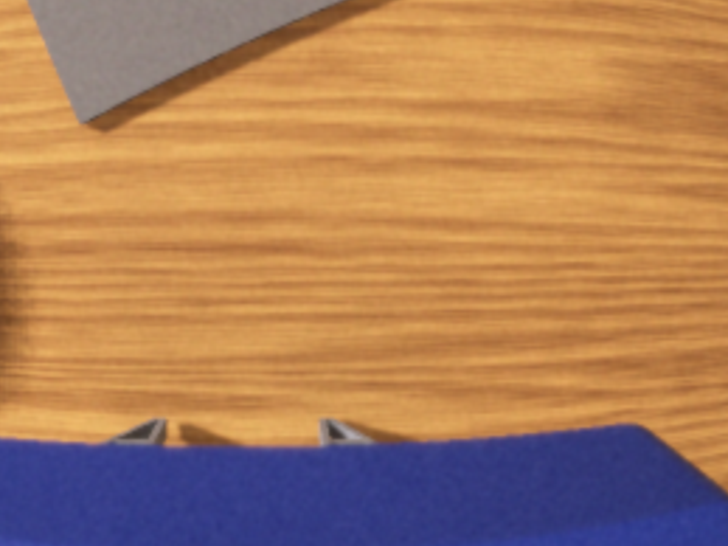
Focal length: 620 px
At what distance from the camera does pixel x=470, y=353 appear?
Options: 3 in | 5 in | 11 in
5 in
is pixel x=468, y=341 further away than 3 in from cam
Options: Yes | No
Yes
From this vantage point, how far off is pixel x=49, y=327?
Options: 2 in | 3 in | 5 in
5 in
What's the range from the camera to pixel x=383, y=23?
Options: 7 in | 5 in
5 in
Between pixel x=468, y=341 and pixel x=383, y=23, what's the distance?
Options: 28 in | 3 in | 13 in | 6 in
3 in
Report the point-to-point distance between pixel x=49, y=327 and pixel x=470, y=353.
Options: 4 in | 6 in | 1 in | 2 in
4 in
